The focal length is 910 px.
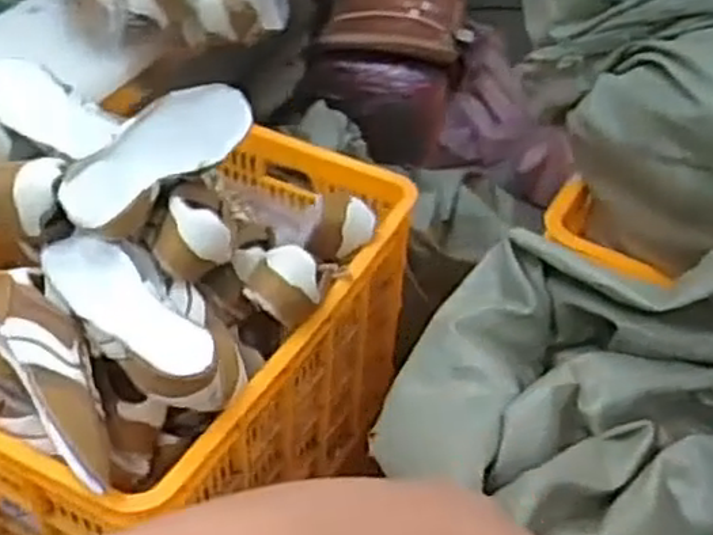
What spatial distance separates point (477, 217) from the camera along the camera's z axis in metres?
1.584

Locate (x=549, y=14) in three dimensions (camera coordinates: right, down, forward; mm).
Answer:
(215, -282, 1034)

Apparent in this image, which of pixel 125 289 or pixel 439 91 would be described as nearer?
pixel 125 289

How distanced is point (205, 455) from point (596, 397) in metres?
0.377

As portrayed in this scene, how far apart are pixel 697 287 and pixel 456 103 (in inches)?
69.31

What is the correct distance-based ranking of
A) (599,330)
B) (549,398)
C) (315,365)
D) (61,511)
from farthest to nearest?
(315,365) → (61,511) → (599,330) → (549,398)

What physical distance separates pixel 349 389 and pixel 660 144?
1.845 ft

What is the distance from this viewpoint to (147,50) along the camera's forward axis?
1211 mm

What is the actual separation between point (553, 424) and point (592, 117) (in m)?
0.392

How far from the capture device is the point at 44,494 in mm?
922

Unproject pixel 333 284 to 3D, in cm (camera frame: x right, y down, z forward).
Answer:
(-2.7, 2.0, 106.7)

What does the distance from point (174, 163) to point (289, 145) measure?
0.355 meters

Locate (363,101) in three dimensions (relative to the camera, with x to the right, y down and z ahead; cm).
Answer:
(1.2, -29.9, 165.7)

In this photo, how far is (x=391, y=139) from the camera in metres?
1.680

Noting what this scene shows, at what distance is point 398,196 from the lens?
3.927 ft

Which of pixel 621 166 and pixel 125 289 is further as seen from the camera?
pixel 621 166

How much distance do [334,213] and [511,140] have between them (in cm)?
143.7

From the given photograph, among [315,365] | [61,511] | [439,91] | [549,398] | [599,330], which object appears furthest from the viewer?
[439,91]

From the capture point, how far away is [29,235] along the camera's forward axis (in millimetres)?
910

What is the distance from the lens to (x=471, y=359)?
0.781m

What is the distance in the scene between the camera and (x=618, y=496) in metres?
0.729

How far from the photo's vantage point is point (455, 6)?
1.746 meters

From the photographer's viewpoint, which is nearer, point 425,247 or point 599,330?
point 599,330
